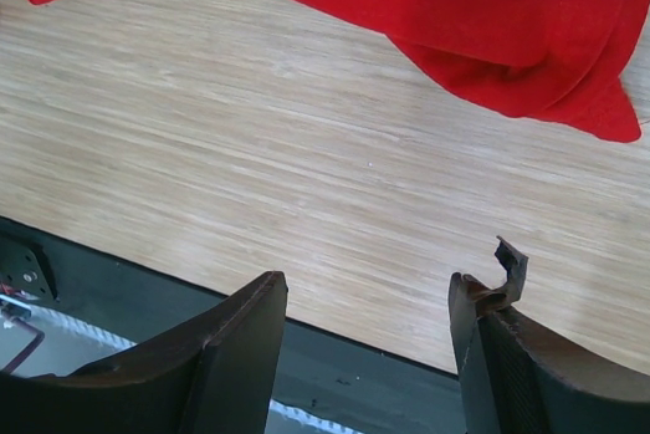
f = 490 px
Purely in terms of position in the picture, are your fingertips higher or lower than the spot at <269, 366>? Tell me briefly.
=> The fingertips are higher in the picture.
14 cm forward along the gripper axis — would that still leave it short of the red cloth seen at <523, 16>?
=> No.
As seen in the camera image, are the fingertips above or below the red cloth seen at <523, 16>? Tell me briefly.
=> In the camera image, the fingertips are below the red cloth seen at <523, 16>.
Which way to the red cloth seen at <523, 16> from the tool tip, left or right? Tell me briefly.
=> The red cloth seen at <523, 16> is positioned to the gripper's right.
